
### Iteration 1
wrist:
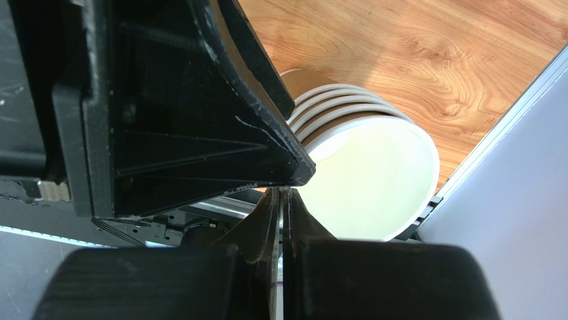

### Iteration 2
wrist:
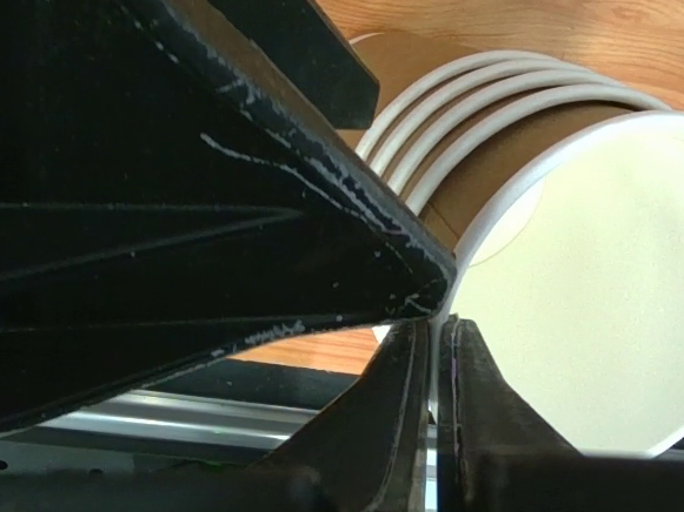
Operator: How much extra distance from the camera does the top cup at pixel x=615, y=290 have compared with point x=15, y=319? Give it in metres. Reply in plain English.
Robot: Along the optical axis, the top cup at pixel x=615, y=290 is offset behind point x=15, y=319 by 0.077 m.
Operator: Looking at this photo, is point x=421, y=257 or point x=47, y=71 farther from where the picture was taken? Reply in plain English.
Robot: Between point x=421, y=257 and point x=47, y=71, the more distant from the lens is point x=421, y=257.
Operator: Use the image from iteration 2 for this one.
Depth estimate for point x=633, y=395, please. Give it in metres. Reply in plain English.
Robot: The picture puts point x=633, y=395 at a depth of 0.179 m.
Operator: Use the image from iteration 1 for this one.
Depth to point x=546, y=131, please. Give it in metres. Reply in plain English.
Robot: Relative to the camera, point x=546, y=131 sits at a depth of 0.296 m.
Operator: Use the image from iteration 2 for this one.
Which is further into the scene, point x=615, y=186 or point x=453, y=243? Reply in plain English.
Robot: Ranking point x=615, y=186 and point x=453, y=243 by depth, the farther comes out as point x=615, y=186.
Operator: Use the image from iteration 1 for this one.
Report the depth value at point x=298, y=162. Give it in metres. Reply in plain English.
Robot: Point x=298, y=162 has a depth from the camera of 0.116 m.
